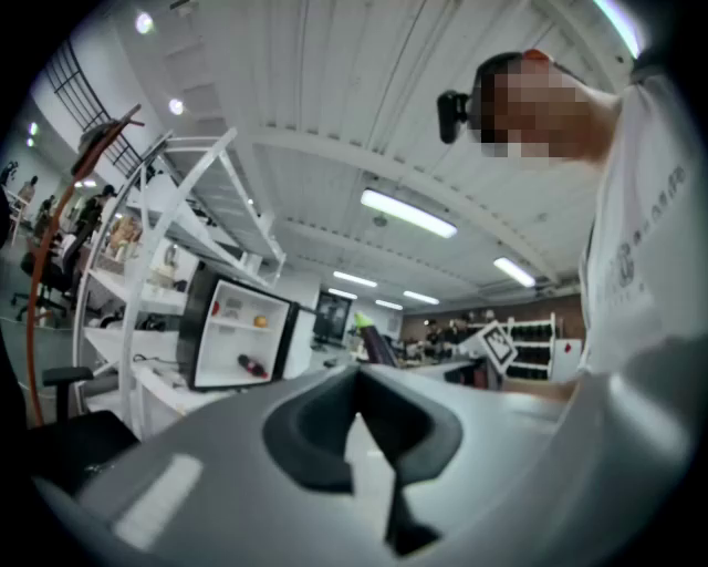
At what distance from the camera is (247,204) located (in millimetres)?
1052

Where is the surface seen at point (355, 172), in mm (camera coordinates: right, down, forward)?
(6, -1301, 1742)

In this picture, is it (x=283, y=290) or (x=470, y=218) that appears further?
(x=283, y=290)

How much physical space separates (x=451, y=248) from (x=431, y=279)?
148.6 centimetres

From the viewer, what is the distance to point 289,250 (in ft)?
14.696

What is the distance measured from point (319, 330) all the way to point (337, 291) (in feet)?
4.877

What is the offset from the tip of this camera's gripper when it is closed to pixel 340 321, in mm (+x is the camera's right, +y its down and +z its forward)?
(-520, 1264, 5488)

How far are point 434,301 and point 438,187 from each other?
4.238 metres

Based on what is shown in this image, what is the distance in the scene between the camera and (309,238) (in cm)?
355.2

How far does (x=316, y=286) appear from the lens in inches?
218.91

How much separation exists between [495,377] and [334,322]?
222.21 inches

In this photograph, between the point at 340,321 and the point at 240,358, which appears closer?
the point at 240,358

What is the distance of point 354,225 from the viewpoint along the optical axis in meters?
2.818

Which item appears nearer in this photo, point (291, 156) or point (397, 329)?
point (291, 156)

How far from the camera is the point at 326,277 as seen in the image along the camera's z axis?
5520 millimetres

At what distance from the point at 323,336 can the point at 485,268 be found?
505.5 cm

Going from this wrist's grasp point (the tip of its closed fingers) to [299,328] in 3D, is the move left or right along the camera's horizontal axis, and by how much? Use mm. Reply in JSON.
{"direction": "left", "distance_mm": 316}

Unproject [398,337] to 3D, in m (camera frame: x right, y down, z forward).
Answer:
(1.625, 2.013, 5.942)

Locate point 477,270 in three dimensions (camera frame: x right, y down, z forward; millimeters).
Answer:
(2667, -273, 3167)

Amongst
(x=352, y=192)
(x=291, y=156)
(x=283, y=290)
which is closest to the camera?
(x=291, y=156)

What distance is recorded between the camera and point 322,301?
5.653m

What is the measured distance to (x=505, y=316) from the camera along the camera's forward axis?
3162 mm

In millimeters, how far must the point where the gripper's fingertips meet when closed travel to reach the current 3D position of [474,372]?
175

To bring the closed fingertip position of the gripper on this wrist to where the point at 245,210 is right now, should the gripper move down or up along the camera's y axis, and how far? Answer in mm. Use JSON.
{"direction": "up", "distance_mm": 630}

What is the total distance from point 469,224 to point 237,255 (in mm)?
4808

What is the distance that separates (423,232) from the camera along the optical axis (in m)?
2.512

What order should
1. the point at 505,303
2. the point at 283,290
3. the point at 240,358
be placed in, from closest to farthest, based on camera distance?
1. the point at 240,358
2. the point at 505,303
3. the point at 283,290
